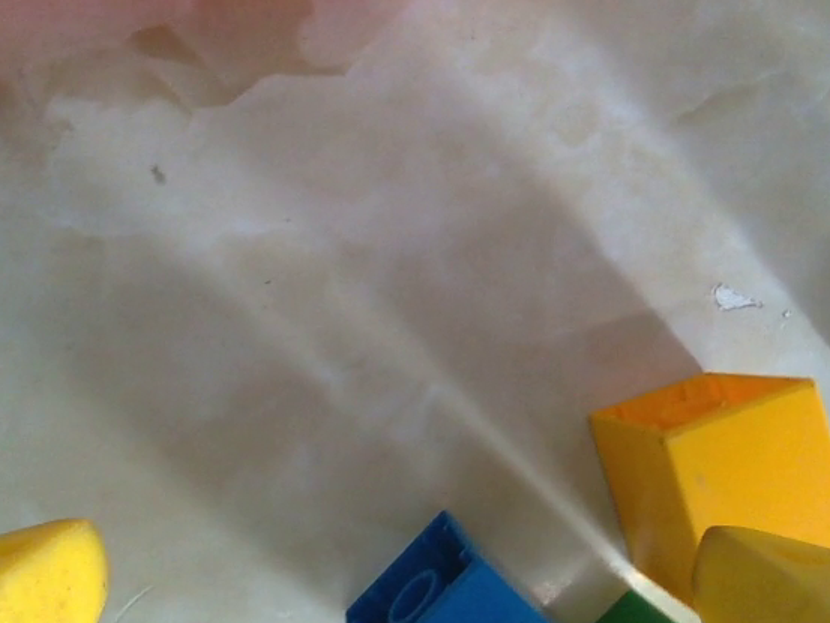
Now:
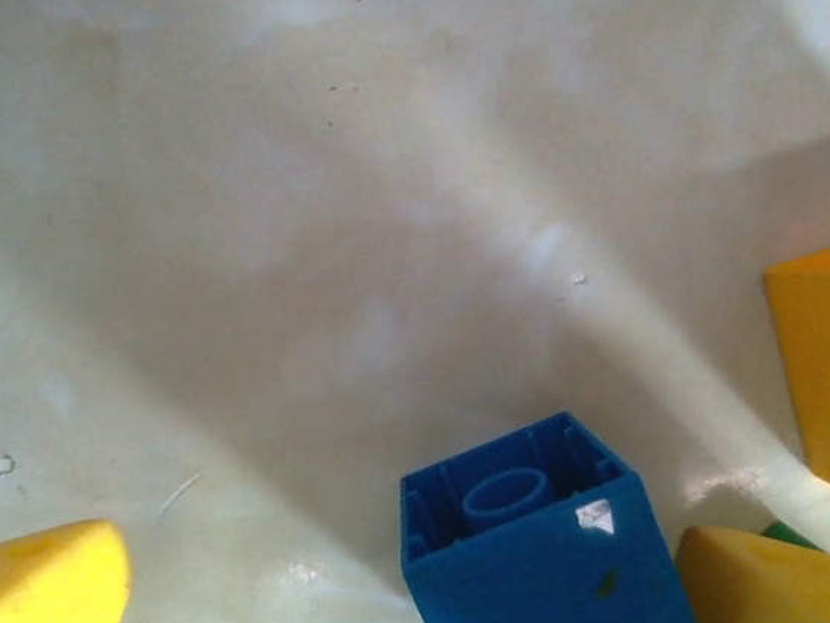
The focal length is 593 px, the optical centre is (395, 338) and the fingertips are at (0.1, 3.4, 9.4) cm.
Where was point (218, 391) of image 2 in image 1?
[168, 515]
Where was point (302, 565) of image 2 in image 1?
out of view
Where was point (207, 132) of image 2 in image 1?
[168, 313]
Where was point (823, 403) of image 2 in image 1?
[634, 517]
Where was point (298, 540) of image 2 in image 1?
out of view
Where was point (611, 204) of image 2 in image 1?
[475, 368]
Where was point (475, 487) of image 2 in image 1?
[394, 601]
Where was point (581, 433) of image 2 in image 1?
[452, 529]
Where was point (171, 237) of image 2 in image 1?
[135, 393]
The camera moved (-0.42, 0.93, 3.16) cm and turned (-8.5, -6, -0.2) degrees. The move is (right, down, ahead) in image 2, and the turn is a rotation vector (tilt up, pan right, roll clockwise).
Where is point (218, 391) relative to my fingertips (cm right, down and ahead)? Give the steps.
In image 1: (168, 515)
Lens distortion: small
With the camera's turn undone = (168, 515) rotated by (8.5, 6, 0.2) degrees = (242, 418)
Disparity in y = 418 - 391 = 27 px
Pixels from centre = 418 - 338 = 80 px
Depth = (focal length * move down - pixels from centre * move ahead) / disparity = (593 * 0.93 - 80 * 3.16) / 27 = (551.49 - 252.8) / 27 = 298.69 / 27 = 11.1 cm
Right of the camera = (x - centre x) * depth / focal length = (218 - 395) * 11.1 / 593 = -3.3 cm
Down from the camera = (y - centre y) * depth / focal length = (391 - 338) * 11.1 / 593 = 1.0 cm
Offset = (right, down, depth) - fingertips = (-3.3, 1.0, 11.1) - (0.1, 3.4, 9.4) = (-3.4, -2.4, 1.7) cm
Between the fingers? no
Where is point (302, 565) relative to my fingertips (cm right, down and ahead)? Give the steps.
In image 1: out of view, so can't triangulate
Depth ≈ 10.6 cm
Right of the camera = (x - centre x) * depth / focal length = (302 - 395) * 10.6 / 593 = -1.7 cm
Down from the camera = (y - centre y) * depth / focal length = (565 - 338) * 10.6 / 593 = 4.1 cm
Offset = (right, down, depth) - fingertips = (-1.7, 4.1, 10.6) - (0.1, 3.4, 9.4) = (-1.8, 0.7, 1.2) cm
Between the fingers? maybe
